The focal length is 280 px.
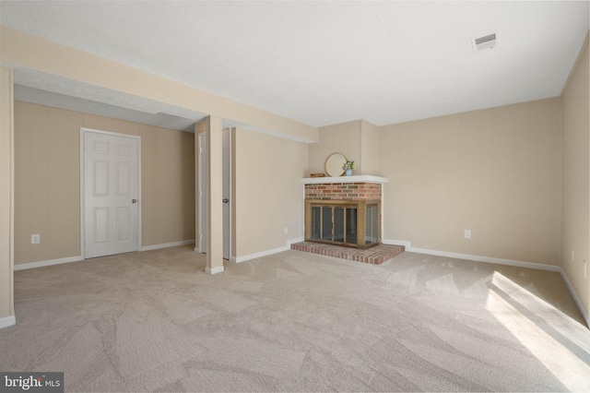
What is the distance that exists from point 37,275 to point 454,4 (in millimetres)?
4958

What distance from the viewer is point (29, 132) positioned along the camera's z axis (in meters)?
3.79

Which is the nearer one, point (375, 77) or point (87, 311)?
point (87, 311)

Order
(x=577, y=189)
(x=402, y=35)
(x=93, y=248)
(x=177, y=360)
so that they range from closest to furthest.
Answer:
(x=177, y=360)
(x=402, y=35)
(x=577, y=189)
(x=93, y=248)

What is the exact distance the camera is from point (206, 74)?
2.88 m

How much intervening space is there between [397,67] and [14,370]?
3613 millimetres

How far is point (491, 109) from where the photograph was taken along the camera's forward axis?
13.2 feet

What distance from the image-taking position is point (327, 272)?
356 cm

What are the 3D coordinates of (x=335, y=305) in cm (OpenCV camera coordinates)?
(36, 98, 252)

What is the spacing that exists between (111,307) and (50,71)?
6.65 ft

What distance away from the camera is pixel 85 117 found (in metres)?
4.27

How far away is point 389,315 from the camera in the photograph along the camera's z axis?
2307mm

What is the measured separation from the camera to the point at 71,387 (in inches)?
57.3

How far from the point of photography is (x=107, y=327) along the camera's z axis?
212cm

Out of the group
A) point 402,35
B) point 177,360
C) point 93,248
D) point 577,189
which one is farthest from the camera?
point 93,248

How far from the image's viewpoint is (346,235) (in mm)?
4773

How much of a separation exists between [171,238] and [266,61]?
3.97 metres

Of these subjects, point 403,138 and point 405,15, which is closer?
point 405,15

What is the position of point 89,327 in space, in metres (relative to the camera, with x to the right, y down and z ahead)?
(-1.53, 0.98, 2.10)

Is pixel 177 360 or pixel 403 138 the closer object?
pixel 177 360

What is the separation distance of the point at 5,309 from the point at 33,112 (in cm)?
295

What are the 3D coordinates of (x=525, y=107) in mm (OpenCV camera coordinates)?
(3082, -1187, 3768)

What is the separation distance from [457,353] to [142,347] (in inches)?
79.3
